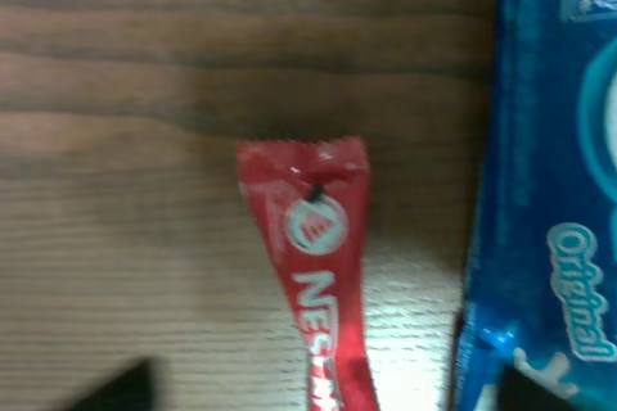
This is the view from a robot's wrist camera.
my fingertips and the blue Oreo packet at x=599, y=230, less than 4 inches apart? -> Yep.
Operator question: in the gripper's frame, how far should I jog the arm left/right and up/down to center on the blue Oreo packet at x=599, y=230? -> Right by 2.3 inches; up by 1.3 inches.
